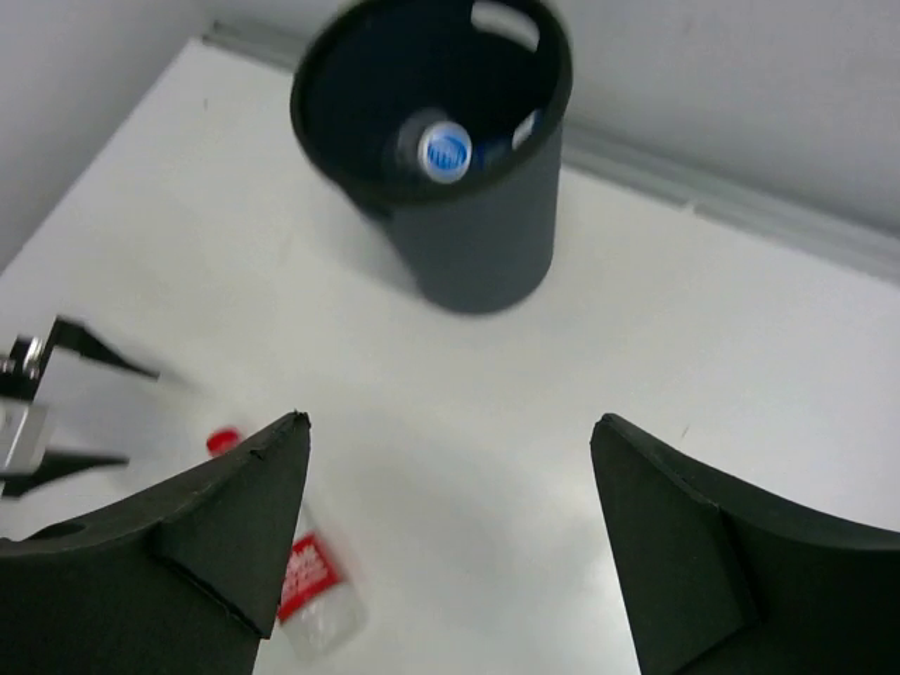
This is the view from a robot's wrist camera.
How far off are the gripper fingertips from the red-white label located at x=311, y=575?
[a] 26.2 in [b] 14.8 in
b
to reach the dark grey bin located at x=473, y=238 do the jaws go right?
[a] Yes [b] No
a
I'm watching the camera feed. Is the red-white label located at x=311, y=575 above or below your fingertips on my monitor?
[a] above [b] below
b
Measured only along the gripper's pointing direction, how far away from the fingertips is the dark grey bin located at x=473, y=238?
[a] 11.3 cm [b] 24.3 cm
b
